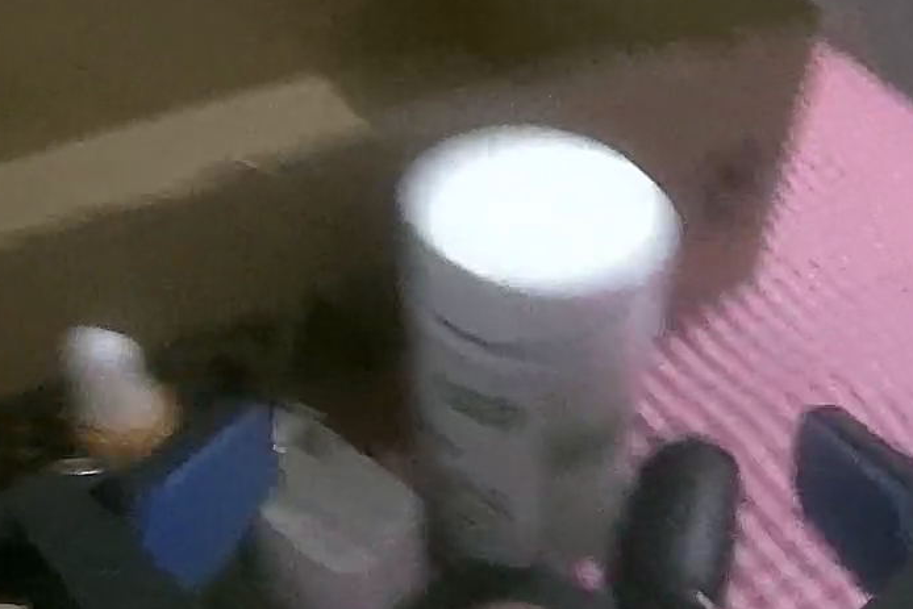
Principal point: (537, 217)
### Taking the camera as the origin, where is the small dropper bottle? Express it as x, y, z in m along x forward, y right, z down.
(0.167, -0.079, 0.038)

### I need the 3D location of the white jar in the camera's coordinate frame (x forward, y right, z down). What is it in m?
(0.174, -0.001, 0.026)

